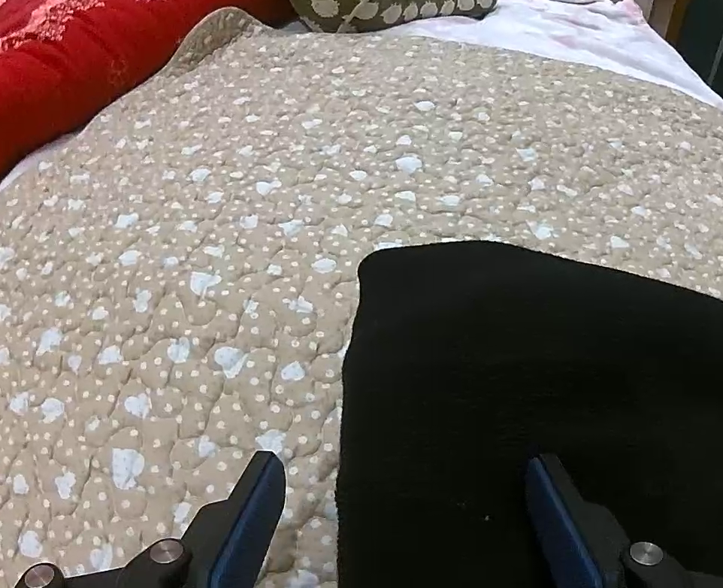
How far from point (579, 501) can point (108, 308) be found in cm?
21.9

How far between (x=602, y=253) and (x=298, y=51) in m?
0.40

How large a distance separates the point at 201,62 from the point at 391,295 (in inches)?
19.05

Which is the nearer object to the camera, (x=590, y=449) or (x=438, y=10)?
(x=590, y=449)

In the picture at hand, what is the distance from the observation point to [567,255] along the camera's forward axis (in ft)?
0.78

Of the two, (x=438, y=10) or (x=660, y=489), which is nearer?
(x=660, y=489)

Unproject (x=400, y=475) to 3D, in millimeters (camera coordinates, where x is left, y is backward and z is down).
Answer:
(-10, -110, 46)

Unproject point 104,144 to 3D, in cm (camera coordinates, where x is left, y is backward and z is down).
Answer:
(22.4, -34.4, -13.5)

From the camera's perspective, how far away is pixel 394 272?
16.0 cm

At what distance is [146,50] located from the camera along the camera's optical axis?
423 millimetres

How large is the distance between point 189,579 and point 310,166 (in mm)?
266

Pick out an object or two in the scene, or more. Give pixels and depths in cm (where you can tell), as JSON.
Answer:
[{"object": "beige spotted quilt", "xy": [259, 199], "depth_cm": 27.1}, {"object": "red duvet", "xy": [34, 71]}, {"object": "black pants", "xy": [560, 432], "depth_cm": 11.1}]

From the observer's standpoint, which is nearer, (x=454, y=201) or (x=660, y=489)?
(x=660, y=489)

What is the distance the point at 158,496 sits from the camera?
0.14 metres

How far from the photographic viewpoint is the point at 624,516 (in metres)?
0.10

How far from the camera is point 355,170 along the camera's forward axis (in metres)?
0.29

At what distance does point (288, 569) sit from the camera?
0.423ft

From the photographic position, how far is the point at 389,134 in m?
0.33
